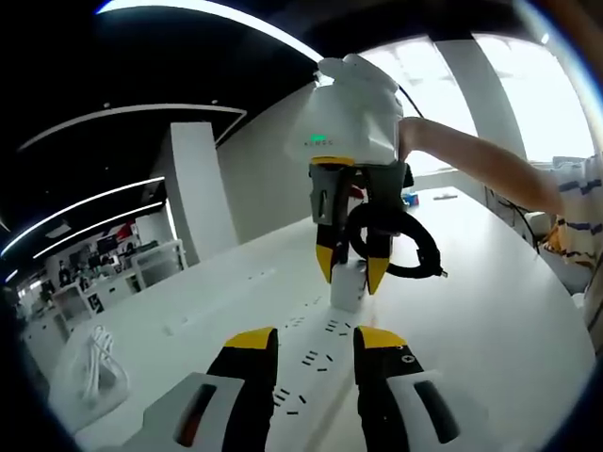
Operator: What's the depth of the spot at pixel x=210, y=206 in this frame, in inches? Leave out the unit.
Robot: 98.6
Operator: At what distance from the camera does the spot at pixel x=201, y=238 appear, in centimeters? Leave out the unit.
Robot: 238.4
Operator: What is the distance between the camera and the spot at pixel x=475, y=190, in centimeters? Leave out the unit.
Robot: 157.9
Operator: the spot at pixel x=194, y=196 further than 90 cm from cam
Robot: Yes.
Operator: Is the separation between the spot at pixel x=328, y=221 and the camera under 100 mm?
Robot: No.
